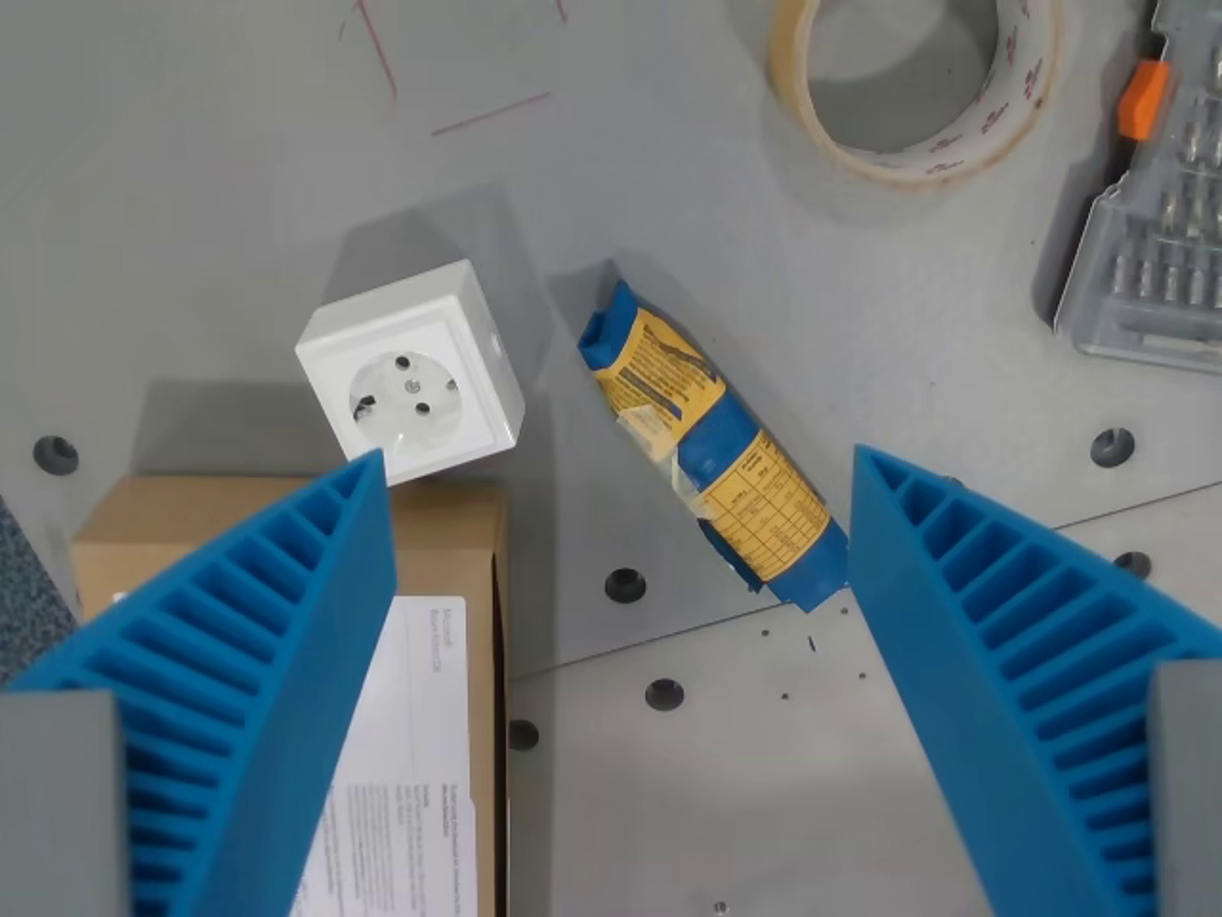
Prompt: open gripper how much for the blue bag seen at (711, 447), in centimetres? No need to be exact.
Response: 4 cm

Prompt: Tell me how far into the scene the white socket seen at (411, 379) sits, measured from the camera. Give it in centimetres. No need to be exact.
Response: 42 cm

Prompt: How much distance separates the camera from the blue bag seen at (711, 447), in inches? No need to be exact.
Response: 18 in

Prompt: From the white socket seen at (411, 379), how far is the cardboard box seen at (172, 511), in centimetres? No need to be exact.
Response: 11 cm

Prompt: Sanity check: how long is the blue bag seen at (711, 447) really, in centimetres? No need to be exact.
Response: 15 cm

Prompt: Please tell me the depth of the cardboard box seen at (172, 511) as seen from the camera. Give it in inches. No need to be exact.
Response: 18 in

